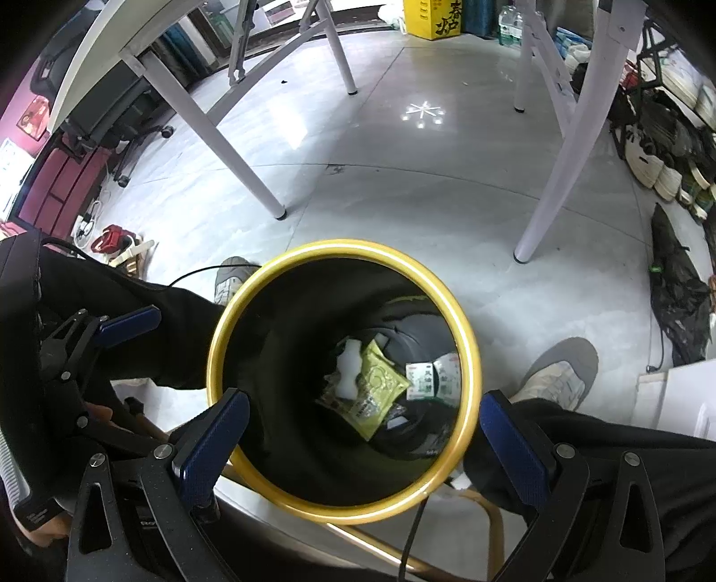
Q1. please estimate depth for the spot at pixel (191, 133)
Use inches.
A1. 34.5 in

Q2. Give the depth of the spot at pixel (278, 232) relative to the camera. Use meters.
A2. 0.554 m

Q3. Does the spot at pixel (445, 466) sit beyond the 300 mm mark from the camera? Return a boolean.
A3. false

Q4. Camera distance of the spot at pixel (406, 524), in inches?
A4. 14.0 in

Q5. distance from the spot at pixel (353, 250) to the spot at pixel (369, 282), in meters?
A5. 0.081 m

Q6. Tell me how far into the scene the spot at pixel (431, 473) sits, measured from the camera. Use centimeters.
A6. 16.4 cm

